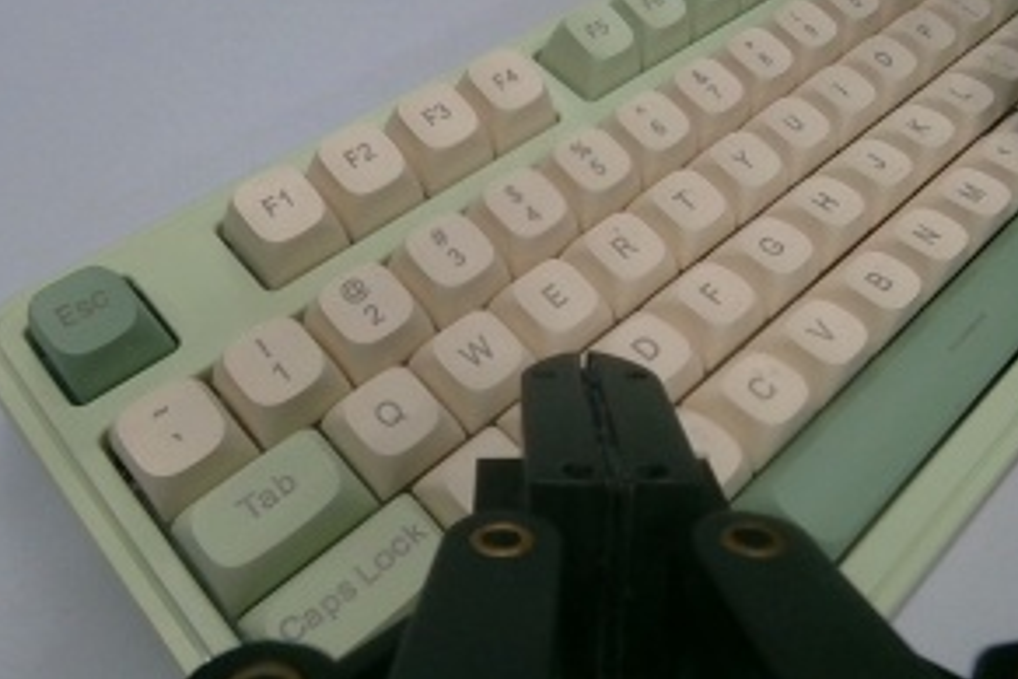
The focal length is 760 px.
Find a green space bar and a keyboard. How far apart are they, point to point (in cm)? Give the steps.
Green space bar: pixel (830, 481), depth ≈ 12.7 cm
Keyboard: pixel (743, 187), depth ≈ 15.9 cm
Gap across the image ≈ 5.7 cm
Depth gap = 15.9 - 12.7 = 3.2 cm
Straight-line distance = sqrt(gap across the image^2 + depth gap^2) = sqrt(5.7^2 + 3.2^2) = 6.5 cm
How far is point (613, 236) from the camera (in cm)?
14.9
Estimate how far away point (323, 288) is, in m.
0.134
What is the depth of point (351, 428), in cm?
12.4
